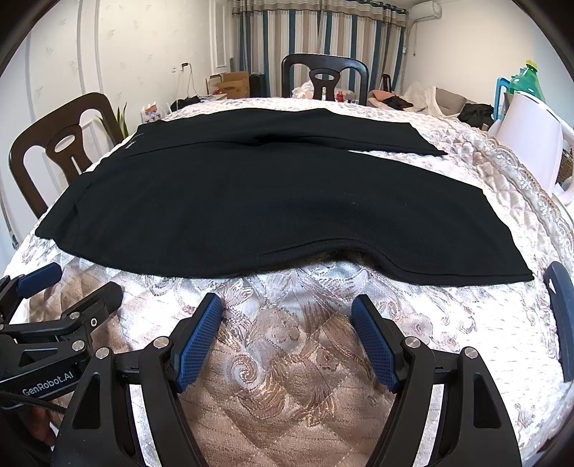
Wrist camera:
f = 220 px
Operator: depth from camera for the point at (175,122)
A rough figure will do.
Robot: Around 36cm.
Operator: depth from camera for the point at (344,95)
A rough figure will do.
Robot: Around 276cm.
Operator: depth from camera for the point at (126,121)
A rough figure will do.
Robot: Around 124cm.
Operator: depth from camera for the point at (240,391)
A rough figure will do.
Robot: Around 9cm.
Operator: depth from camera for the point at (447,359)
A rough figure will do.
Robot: Around 6cm.
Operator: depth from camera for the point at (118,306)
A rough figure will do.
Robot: Around 11cm.
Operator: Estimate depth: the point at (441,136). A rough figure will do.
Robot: I'd estimate 35cm.
